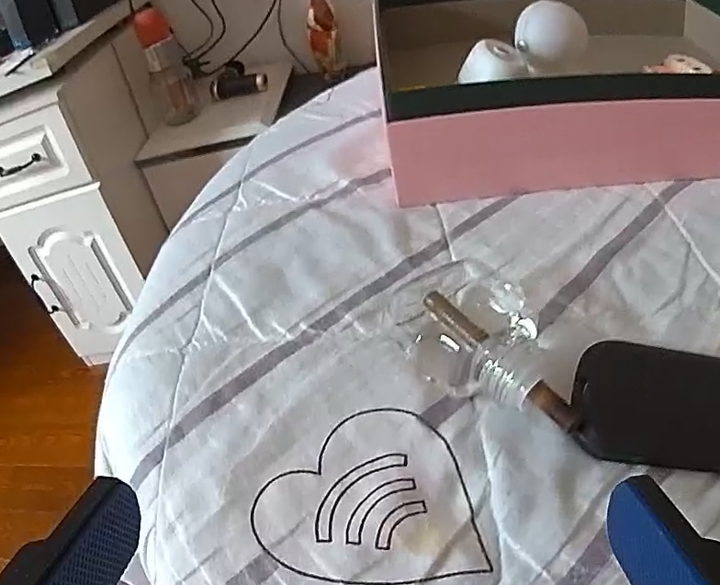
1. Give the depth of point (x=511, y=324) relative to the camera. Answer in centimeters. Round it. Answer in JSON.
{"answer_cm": 19}
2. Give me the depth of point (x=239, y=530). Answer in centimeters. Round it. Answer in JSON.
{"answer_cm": 15}
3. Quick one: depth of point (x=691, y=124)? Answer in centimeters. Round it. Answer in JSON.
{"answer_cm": 23}
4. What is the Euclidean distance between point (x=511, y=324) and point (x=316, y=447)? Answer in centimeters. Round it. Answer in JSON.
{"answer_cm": 8}
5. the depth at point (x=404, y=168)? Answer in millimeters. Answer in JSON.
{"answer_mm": 255}
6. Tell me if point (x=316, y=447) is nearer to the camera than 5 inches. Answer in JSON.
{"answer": false}
